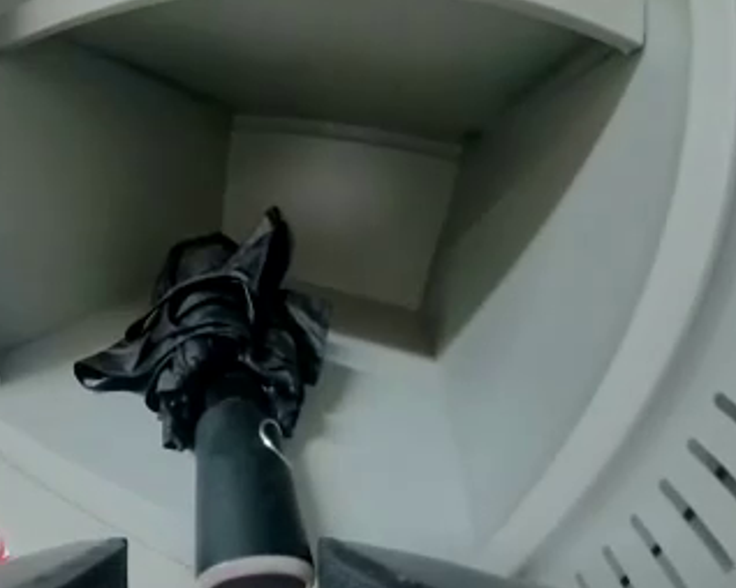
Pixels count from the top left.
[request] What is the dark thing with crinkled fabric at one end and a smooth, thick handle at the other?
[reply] It is a compact umbrella.
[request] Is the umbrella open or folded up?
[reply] It is folded up, with its fabric loosely bunched.
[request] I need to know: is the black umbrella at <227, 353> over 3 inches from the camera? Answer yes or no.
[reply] yes
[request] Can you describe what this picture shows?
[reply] A folded black umbrella lies with its handle toward the camera in a pale, otherwise empty compartment, with dark gripper fingers at the bottom edge and a row of slots in the pale surface at the right.
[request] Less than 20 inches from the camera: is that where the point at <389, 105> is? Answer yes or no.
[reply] yes
